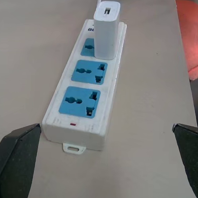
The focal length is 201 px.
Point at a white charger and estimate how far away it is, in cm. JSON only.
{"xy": [107, 29], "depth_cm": 19.3}
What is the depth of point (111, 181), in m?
0.176
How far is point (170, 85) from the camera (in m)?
0.238
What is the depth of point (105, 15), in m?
0.192
